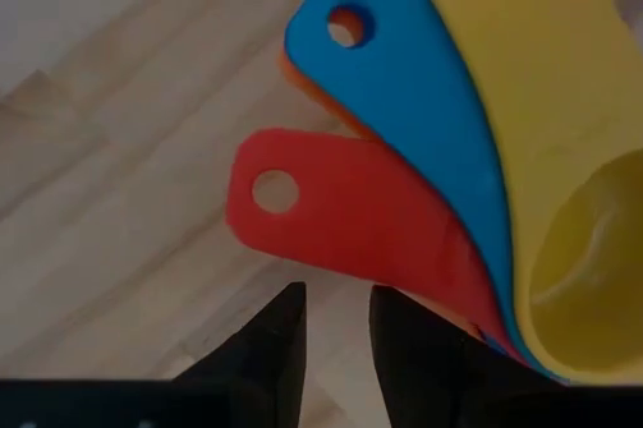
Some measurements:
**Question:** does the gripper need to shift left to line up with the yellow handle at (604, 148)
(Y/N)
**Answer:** N.

